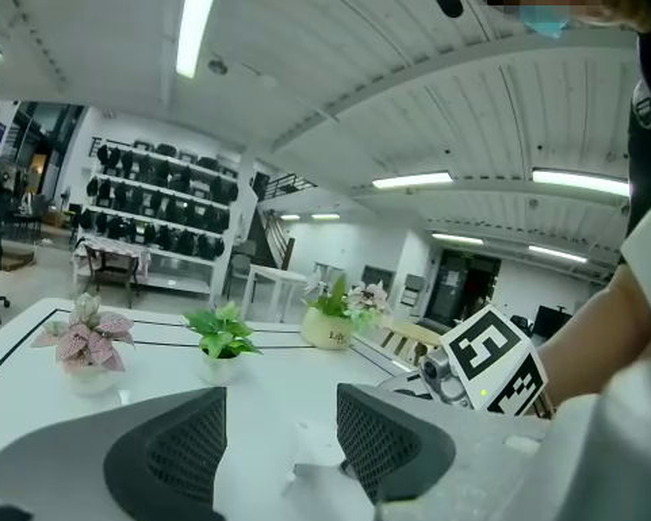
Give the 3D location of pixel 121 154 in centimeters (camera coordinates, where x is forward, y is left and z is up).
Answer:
(165.2, 243.6, 144.8)

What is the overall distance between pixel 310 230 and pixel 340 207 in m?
1.174

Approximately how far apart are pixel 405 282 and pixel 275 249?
11.527 ft

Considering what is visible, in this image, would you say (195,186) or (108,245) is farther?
(195,186)

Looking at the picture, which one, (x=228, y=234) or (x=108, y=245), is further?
(x=228, y=234)

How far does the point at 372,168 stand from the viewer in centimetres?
364.5

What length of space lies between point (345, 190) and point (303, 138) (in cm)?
194.7

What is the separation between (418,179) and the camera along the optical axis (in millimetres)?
2776

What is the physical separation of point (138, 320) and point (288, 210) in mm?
5818

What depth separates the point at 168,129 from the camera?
443.1 centimetres

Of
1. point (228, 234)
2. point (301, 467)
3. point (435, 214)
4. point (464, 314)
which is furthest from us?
point (435, 214)

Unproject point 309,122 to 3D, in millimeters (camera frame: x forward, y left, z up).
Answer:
(2659, 159, 1959)

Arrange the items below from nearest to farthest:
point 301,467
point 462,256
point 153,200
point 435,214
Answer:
point 301,467 → point 153,200 → point 435,214 → point 462,256

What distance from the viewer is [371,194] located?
4.434m

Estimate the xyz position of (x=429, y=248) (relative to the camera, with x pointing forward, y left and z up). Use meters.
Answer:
(5.592, -2.890, 0.371)

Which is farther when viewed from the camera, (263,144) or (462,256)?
(462,256)

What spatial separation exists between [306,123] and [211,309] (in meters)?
2.962

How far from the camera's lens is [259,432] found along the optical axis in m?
0.160

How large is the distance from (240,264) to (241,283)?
915 millimetres

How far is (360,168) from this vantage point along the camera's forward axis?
147.94 inches

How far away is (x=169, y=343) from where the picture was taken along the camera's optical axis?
0.245m

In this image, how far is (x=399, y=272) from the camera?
4.925m

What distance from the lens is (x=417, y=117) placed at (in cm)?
213.5
